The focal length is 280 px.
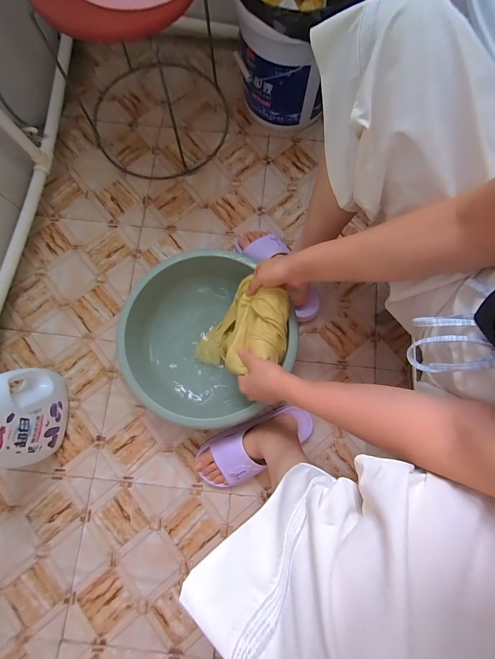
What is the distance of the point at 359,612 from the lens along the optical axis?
0.195m

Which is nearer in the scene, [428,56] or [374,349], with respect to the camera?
[428,56]

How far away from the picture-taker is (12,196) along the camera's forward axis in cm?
66.8

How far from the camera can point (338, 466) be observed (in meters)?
0.611

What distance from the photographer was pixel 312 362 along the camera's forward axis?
652mm

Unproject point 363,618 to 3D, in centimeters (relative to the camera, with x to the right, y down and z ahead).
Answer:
(7.9, 19.7, 19.2)

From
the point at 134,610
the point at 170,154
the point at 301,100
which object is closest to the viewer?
the point at 134,610

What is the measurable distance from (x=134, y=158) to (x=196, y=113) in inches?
8.44

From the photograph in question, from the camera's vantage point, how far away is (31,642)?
0.539m

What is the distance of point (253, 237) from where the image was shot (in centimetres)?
68.4

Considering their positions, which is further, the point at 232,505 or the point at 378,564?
the point at 232,505

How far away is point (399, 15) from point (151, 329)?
59.1cm

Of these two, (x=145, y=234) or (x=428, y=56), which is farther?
(x=145, y=234)

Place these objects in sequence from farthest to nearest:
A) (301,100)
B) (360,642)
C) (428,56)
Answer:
1. (301,100)
2. (428,56)
3. (360,642)

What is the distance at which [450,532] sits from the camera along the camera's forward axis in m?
0.241

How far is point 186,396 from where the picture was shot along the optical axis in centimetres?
59.3

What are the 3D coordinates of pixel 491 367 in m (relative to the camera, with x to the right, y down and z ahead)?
(0.245, 0.038, 0.283)

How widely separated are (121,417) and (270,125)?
0.831 m

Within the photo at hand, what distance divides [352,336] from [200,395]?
37.6 cm

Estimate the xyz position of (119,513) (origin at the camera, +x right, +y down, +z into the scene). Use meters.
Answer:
(-0.268, 0.387, 0.591)

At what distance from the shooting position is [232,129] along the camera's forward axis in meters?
0.766

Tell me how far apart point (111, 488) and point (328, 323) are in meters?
0.601

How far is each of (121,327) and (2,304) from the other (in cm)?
33.0
